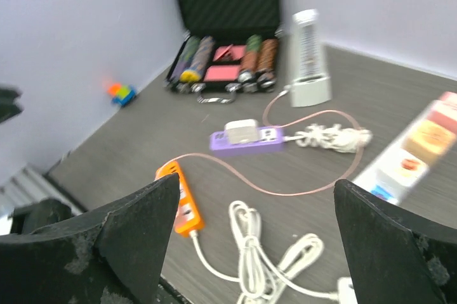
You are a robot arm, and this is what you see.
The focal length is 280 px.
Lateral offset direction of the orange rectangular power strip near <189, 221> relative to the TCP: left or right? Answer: Left!
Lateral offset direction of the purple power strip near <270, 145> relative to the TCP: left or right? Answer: Right!
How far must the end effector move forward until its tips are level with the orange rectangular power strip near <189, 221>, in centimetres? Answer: Close to 14.1 centimetres.
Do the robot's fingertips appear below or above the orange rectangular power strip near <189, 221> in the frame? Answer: The robot's fingertips appear above the orange rectangular power strip near <189, 221> in the frame.
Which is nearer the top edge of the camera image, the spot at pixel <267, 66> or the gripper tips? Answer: The spot at pixel <267, 66> is nearer the top of the camera image than the gripper tips.
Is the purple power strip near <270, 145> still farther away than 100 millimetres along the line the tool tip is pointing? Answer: Yes.
